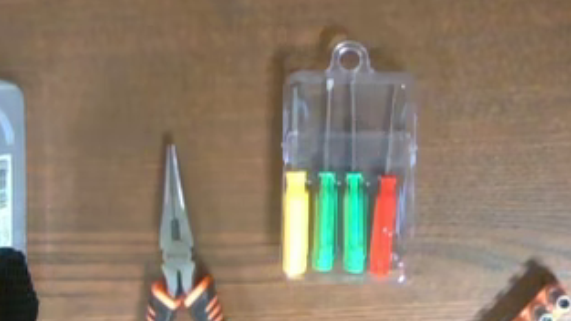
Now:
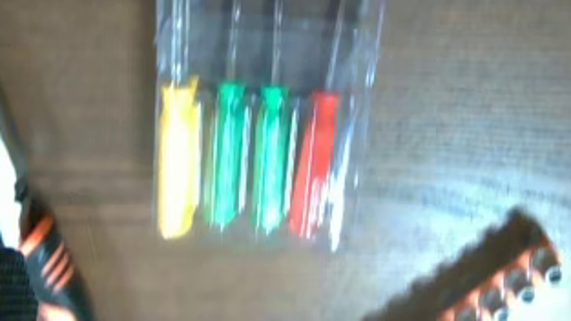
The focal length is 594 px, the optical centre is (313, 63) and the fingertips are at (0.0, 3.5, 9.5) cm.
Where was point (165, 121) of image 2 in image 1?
[287, 196]
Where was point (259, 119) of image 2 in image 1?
[345, 194]
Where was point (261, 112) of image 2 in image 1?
[346, 189]
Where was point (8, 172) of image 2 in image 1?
[188, 240]
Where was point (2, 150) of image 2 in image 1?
[186, 225]
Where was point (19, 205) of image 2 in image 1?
[192, 263]
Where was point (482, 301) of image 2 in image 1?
out of view
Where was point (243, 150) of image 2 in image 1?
[336, 216]
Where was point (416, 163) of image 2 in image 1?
[454, 228]
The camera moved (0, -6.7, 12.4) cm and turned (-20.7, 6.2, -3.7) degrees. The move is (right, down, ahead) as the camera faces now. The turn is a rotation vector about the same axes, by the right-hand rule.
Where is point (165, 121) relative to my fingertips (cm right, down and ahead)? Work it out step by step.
Match in image 1: (287, 196)
Lens distortion: small
Without the rotation = (287, 196) rotated by (20.7, -6.2, 3.7) degrees = (221, -25)
Disparity in y = -25 - 121 = -146 px
Pixels from centre = -25 - 63 = -88 px
Depth = (focal length · move down - pixels from centre · move ahead) / disparity = (594 · (-6.7) - (-88) · 12.4) / (-146) = (-3979.8 - (-1091.2)) / (-146) = -2888.6 / (-146) = 19.8 cm
Right of the camera = (x - centre x) · depth / focal length = (165 - 313) · 19.8 / 594 = -4.9 cm
Down from the camera = (y - centre y) · depth / focal length = (121 - 63) · 19.8 / 594 = 1.9 cm
From the fingertips = (right, down, depth) - fingertips = (-4.9, 1.9, 19.8) - (0.0, 3.5, 9.5) = (-4.9, -1.6, 10.3) cm
Between the fingers? no
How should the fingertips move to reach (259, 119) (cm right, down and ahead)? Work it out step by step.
Match in image 1: (345, 194)
Lens distortion: small
Without the rotation = (345, 194) rotated by (20.7, -6.2, 3.7) degrees = (279, -24)
Disparity in y = -24 - 119 = -143 px
Pixels from centre = -24 - 63 = -87 px
Depth = (focal length · move down - pixels from centre · move ahead) / disparity = (594 · (-6.7) - (-87) · 12.4) / (-143) = (-3979.8 - (-1078.8)) / (-143) = -2901 / (-143) = 20.3 cm
Right of the camera = (x - centre x) · depth / focal length = (259 - 313) · 20.3 / 594 = -1.8 cm
Down from the camera = (y - centre y) · depth / focal length = (119 - 63) · 20.3 / 594 = 1.9 cm
From the fingertips = (right, down, depth) - fingertips = (-1.8, 1.9, 20.3) - (0.0, 3.5, 9.5) = (-1.8, -1.6, 10.8) cm
Between the fingers? no
